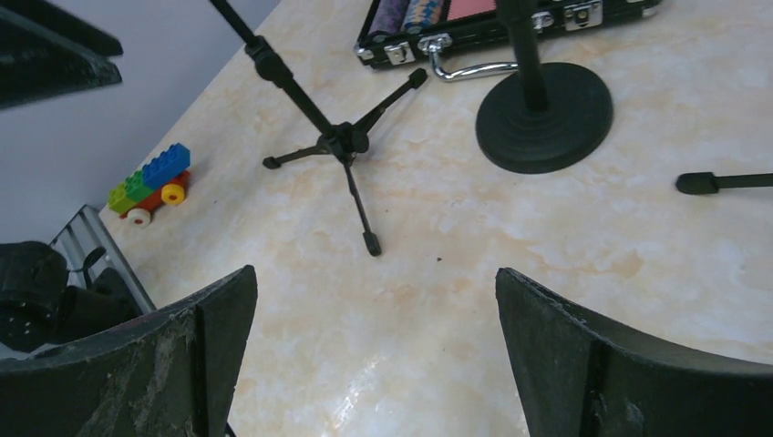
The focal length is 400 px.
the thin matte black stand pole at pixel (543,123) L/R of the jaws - right
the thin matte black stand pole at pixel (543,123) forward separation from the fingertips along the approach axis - 183 millimetres
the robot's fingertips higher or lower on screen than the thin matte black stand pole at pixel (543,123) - lower
